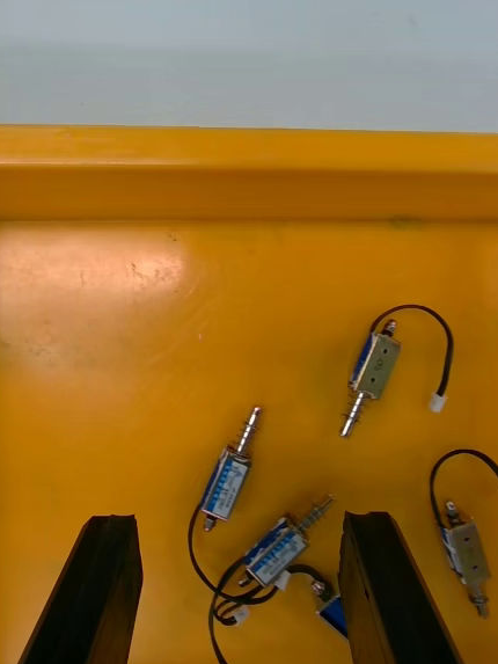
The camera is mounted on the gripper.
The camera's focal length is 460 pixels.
Q1. What depth does the camera see point [145, 598] at? Give it in metres. Answer in a sentence.
A1. Its depth is about 0.226 m.

Q2. Compare the depth of point [420, 527] and point [6, 209]; which is closer to the camera? Answer in a sentence.
A2. I'd say point [6, 209].

Q3. What's the spatial distance between point [67, 433] and point [6, 209]? Give it in metres. Tell me briefly.
A3. About 0.109 m apart.

Q4. Estimate depth: point [378, 358]. Give it in metres. Tell me briefly.
A4. Around 0.218 m.

Q5. Find the depth of point [67, 433]. Give it in metres. Answer in a sentence.
A5. That's 0.221 m.

